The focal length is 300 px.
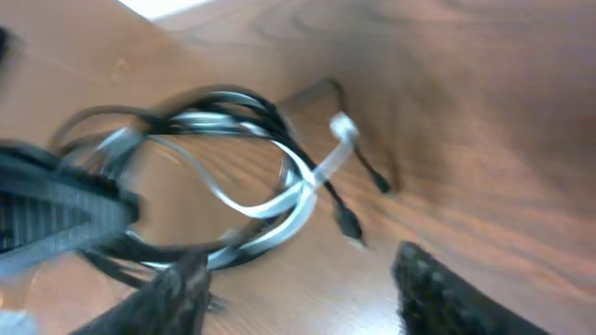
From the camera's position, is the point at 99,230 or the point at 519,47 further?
the point at 519,47

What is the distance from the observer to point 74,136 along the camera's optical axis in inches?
30.05

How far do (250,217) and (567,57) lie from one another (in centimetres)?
33.4

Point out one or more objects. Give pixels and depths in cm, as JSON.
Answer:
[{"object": "coil", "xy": [248, 177], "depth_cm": 39.8}]

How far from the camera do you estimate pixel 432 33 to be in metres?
0.299

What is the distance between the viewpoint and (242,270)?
0.359 metres

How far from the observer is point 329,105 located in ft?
1.152

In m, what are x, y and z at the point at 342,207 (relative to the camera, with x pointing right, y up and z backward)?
(0.047, -0.041, -0.305)

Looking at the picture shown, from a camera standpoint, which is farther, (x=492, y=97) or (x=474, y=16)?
(x=474, y=16)

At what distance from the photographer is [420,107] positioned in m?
0.285

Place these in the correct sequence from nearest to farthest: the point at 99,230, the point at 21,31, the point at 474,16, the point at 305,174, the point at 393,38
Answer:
the point at 99,230 < the point at 305,174 < the point at 474,16 < the point at 393,38 < the point at 21,31

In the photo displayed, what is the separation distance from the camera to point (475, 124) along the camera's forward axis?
25.3 centimetres

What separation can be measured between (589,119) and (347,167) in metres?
0.187

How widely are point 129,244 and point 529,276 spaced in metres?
0.255

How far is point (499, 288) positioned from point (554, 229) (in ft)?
0.180

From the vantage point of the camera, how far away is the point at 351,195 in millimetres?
303

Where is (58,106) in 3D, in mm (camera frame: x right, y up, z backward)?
(-576, 145, -727)

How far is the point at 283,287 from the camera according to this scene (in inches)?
12.58
